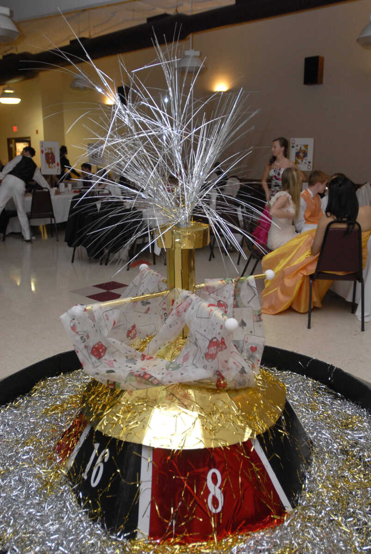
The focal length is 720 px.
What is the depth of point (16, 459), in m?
2.170
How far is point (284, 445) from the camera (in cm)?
198.5
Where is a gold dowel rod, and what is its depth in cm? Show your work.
Position in the image: (160, 295)
Edge pixels: (85, 308), (265, 275)
Apparent size = sqrt((265 - 85)^2 + (308 - 275)^2) = 183 px
Actual size ≈ 51.2 cm
Depth = focal length * actual size / apparent size = 720 * 51.2 / 183 = 201.4 cm
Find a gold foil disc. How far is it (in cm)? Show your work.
Position in the image: (186, 413)
Edge pixels: (84, 415), (282, 408)
Apparent size = sqrt((282 - 84)^2 + (415 - 408)^2) = 198 px
Actual size ≈ 52.9 cm
Depth = focal length * actual size / apparent size = 720 * 52.9 / 198 = 192.4 cm
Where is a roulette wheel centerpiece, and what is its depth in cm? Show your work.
Position in the image: (180, 408)
Edge pixels: (160, 239), (202, 538)
Apparent size = sqrt((202 - 160)^2 + (538 - 239)^2) = 302 px
Actual size ≈ 80.8 cm
Depth = focal length * actual size / apparent size = 720 * 80.8 / 302 = 192.6 cm
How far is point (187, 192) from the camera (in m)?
2.013
